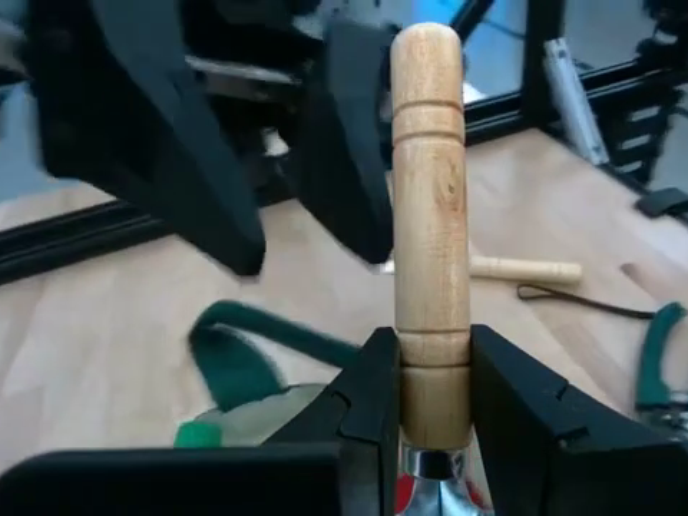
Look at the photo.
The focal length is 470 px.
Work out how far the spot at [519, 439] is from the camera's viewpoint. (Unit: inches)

around 2.6 inches

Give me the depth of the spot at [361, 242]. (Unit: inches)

around 4.9 inches

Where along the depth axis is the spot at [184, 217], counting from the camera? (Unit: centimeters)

around 11.6 centimeters

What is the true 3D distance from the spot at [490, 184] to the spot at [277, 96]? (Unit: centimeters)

around 39.4 centimeters

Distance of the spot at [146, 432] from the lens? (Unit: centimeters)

around 33.6 centimeters

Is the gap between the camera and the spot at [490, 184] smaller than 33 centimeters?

nope

